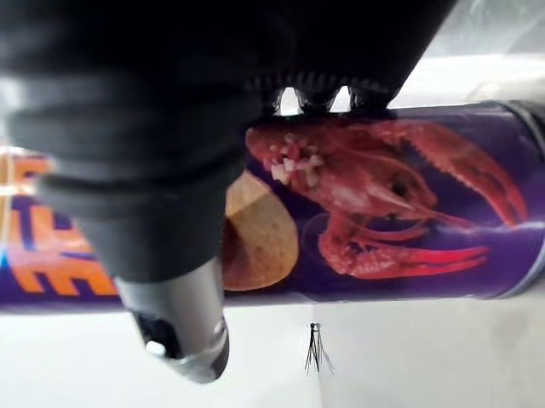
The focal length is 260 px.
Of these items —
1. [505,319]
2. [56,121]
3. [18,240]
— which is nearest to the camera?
[56,121]

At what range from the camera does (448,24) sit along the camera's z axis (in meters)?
0.14

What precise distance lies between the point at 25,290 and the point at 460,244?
0.467ft

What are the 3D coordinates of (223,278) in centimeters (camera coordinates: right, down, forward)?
(-1.4, 2.1, 8.6)

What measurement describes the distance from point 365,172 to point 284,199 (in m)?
0.03

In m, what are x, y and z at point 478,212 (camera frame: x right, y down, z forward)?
(0.068, -0.001, 0.082)

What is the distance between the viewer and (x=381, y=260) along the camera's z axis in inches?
3.38

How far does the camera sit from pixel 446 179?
0.08 meters

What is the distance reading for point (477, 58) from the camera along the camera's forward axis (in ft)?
0.44

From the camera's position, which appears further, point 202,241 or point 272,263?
point 272,263

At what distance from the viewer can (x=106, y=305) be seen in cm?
8.7

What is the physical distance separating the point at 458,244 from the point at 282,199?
2.36 inches

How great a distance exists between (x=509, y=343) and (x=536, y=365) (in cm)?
1.3

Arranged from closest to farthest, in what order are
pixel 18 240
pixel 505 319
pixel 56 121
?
pixel 56 121 < pixel 18 240 < pixel 505 319

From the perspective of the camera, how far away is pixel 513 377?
0.11 m

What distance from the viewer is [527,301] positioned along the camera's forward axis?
0.347 feet

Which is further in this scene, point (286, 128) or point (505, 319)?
point (505, 319)

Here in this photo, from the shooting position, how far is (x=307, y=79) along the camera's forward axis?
0.07 metres

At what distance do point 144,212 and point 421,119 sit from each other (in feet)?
0.29

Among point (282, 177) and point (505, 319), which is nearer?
point (282, 177)

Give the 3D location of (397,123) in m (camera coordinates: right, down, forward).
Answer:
(0.043, -0.030, 0.085)

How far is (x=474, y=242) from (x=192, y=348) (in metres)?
0.10

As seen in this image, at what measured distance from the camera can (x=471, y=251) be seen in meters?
0.09
